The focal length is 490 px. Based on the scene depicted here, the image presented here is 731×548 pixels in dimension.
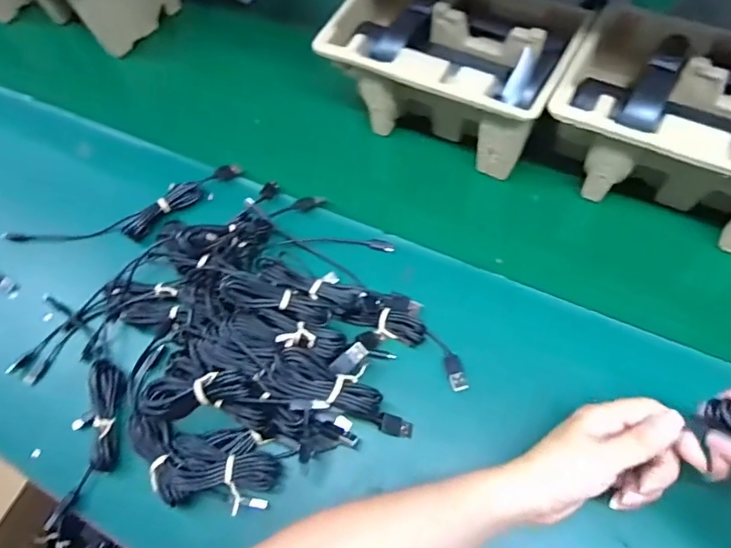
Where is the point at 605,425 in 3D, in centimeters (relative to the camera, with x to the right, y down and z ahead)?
(16.1, 10.2, 34.1)

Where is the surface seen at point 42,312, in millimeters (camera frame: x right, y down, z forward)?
(-325, 39, 481)

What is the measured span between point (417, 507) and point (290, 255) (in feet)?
0.77

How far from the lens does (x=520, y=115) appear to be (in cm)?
41.9

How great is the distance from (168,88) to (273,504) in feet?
2.12

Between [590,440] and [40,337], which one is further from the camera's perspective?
[40,337]

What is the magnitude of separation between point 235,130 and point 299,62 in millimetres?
172

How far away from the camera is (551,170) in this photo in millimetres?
530

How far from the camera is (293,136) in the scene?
100.1 centimetres

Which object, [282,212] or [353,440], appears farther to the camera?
[282,212]

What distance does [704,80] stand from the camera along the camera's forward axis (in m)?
0.43

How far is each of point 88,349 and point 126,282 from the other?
72mm

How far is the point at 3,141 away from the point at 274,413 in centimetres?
60.4

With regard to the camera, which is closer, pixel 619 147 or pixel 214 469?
pixel 214 469

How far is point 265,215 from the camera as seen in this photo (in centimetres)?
47.2

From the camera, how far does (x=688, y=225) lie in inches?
19.43

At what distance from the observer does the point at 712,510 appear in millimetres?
365

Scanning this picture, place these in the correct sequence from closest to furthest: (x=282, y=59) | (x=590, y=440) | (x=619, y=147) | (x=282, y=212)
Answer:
(x=590, y=440), (x=619, y=147), (x=282, y=212), (x=282, y=59)

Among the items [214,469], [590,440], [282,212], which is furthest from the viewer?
[282,212]

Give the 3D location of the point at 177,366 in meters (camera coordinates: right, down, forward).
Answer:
(-0.149, 0.073, 0.384)

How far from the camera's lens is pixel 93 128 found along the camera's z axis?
2.261 ft

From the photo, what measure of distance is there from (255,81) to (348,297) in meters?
0.60

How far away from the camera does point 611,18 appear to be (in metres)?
0.45
